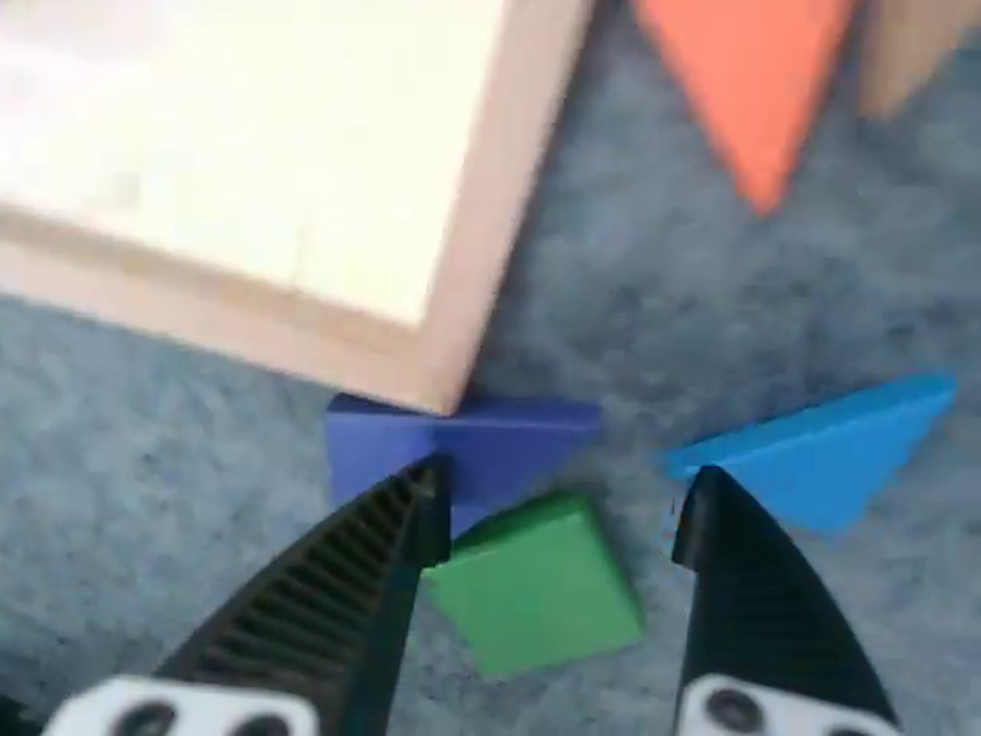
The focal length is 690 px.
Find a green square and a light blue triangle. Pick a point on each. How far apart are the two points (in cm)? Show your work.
Green square: at (534, 583), depth ≈ 13.7 cm
Light blue triangle: at (819, 454), depth ≈ 12.1 cm
Gap across the image ≈ 5.5 cm
Depth gap = 13.7 - 12.1 = 1.6 cm
Distance = sqrt(gap across the image^2 + depth gap^2) = sqrt(5.5^2 + 1.6^2) = 5.7 cm
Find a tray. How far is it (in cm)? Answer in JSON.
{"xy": [506, 201], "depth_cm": 9.9}
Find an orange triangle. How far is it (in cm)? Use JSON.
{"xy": [747, 71], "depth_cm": 9.1}
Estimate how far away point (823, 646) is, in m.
0.082
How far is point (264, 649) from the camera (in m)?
0.082
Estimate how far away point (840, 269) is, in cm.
11.2
